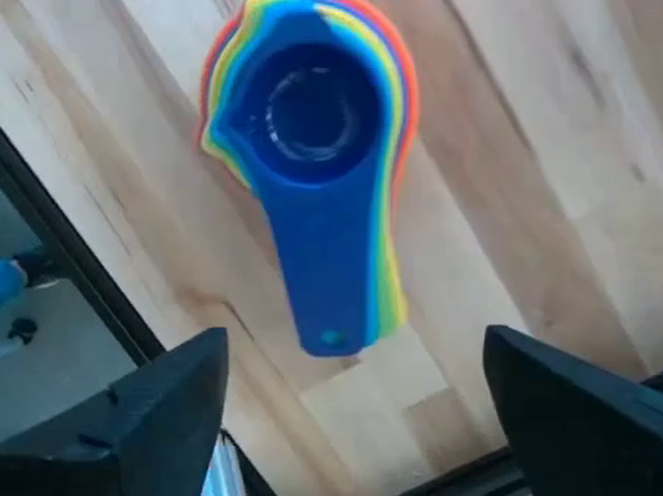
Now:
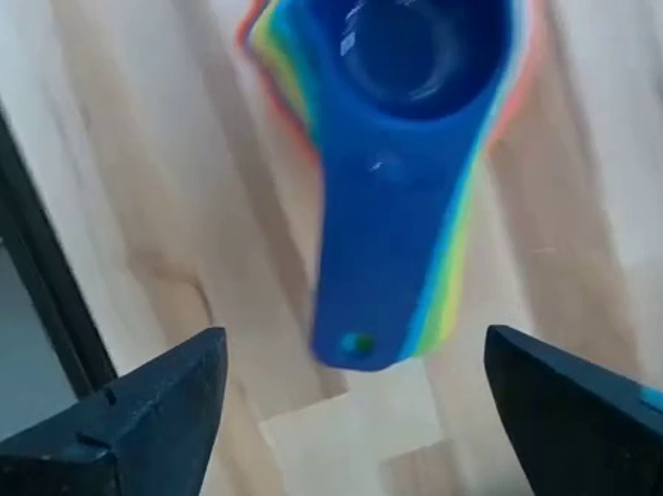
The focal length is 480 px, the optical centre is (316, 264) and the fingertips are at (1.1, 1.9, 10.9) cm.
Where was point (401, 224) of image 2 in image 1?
[337, 253]
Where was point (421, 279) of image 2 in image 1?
[364, 287]
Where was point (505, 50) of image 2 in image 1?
[383, 113]
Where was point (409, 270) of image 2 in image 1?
[354, 282]
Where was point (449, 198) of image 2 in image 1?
[368, 227]
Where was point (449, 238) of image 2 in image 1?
[378, 253]
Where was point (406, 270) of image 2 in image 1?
[352, 282]
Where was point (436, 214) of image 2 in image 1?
[361, 240]
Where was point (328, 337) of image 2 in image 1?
[311, 337]
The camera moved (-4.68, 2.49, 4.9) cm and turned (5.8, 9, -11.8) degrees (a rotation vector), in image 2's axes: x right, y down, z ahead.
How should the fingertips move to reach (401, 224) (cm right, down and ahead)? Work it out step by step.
In image 1: (337, 253)
Lens distortion: small
With the camera's turn undone = (337, 253) rotated by (-5.8, -9, 11.8) degrees = (259, 298)
Shift in x = 259 - 401 = -142 px
Pixels from centre = 259 - 316 = -57 px
Depth = (focal length * move right - pixels from centre * move ahead) / shift = (480 * (-4.68) - (-57) * 4.9) / (-142) = (-2246.4 - (-279.3)) / (-142) = -1967.1 / (-142) = 13.9 cm
Right of the camera = (x - centre x) * depth / focal length = (401 - 316) * 13.9 / 480 = 2.5 cm
Down from the camera = (y - centre y) * depth / focal length = (224 - 264) * 13.9 / 480 = -1.2 cm
Offset = (right, down, depth) - fingertips = (2.5, -1.2, 13.9) - (1.1, 1.9, 10.9) = (1.4, -3.1, 3.0) cm
Between the fingers? no
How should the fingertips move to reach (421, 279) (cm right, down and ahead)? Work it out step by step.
In image 1: (364, 287)
Lens distortion: small
With the camera's turn undone = (364, 287) rotated by (-5.8, -9, 11.8) degrees = (278, 337)
Shift in x = 278 - 421 = -143 px
Pixels from centre = 278 - 316 = -38 px
Depth = (focal length * move right - pixels from centre * move ahead) / shift = (480 * (-4.68) - (-38) * 4.9) / (-143) = (-2246.4 - (-186.2)) / (-143) = -2060.2 / (-143) = 14.4 cm
Right of the camera = (x - centre x) * depth / focal length = (421 - 316) * 14.4 / 480 = 3.1 cm
Down from the camera = (y - centre y) * depth / focal length = (279 - 264) * 14.4 / 480 = 0.5 cm
Offset = (right, down, depth) - fingertips = (3.1, 0.5, 14.4) - (1.1, 1.9, 10.9) = (2.0, -1.4, 3.5) cm
Between the fingers? no
